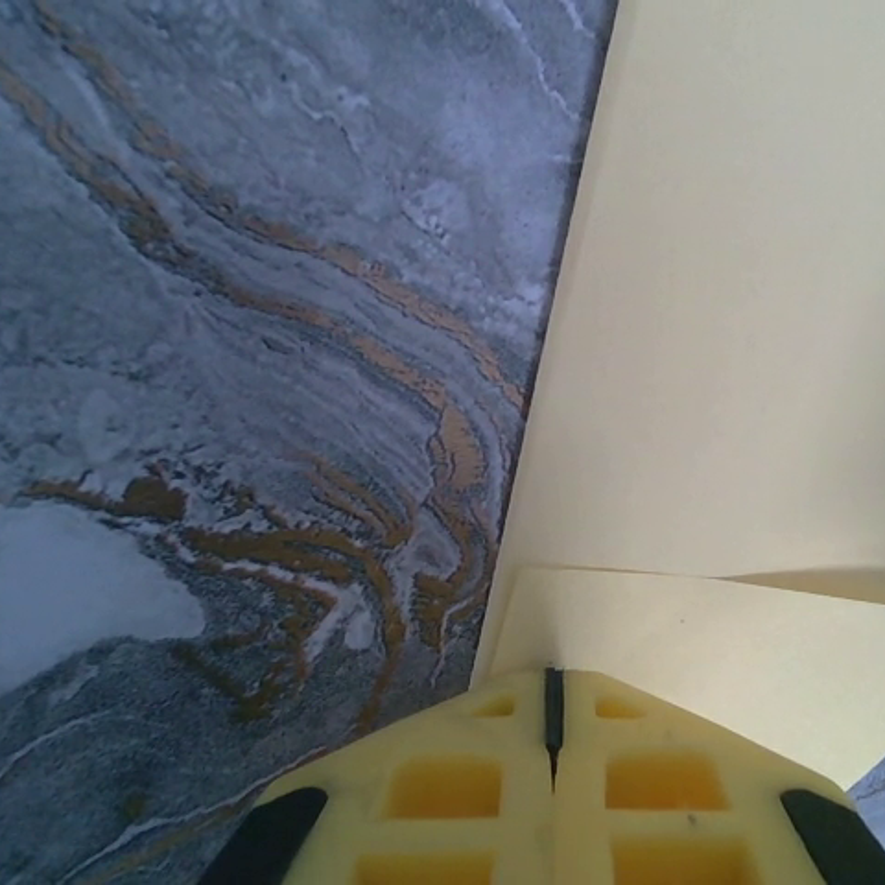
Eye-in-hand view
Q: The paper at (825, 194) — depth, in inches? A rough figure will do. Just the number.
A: 4
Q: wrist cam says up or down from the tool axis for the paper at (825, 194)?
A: up
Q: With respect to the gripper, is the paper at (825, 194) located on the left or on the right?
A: right
